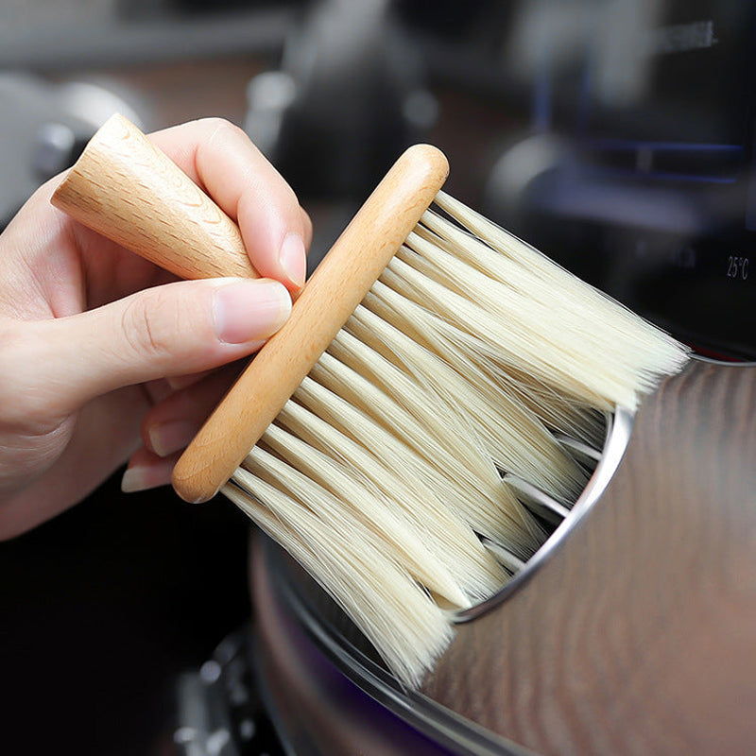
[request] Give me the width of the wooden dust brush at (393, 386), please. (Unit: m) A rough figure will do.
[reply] 0.10
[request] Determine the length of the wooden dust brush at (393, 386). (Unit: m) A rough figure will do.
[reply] 0.16
